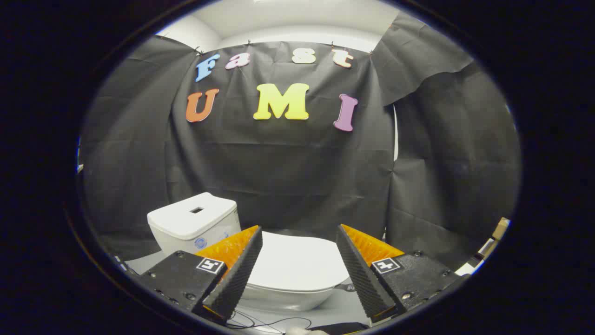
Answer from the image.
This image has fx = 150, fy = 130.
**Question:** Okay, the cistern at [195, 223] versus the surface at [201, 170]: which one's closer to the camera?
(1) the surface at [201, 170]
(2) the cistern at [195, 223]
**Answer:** 2

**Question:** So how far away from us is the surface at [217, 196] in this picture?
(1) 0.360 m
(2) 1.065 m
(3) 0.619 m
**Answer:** 2

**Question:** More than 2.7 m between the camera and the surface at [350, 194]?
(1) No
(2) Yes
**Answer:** 1

